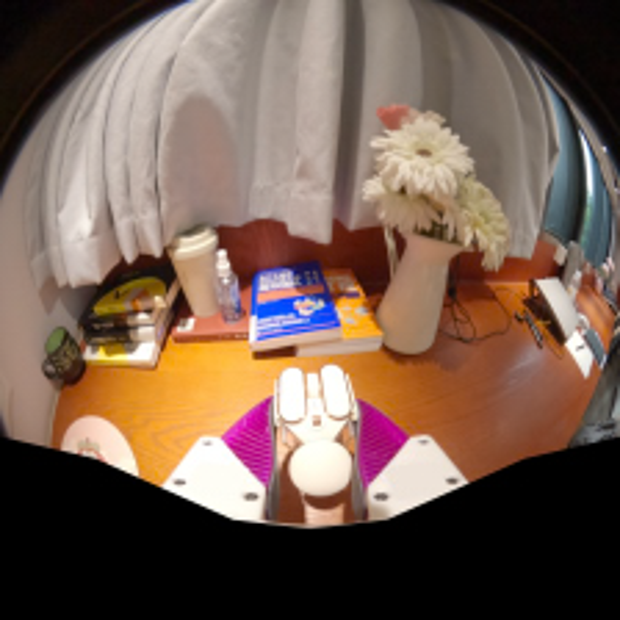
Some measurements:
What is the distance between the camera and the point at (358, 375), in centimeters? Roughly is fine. 38 cm.
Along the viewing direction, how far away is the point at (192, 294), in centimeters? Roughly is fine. 40 cm.
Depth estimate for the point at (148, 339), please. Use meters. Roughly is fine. 0.36 m.
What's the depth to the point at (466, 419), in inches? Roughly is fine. 12 in.
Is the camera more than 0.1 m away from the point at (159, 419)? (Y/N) Y.
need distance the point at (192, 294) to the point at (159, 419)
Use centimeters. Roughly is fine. 23 cm.
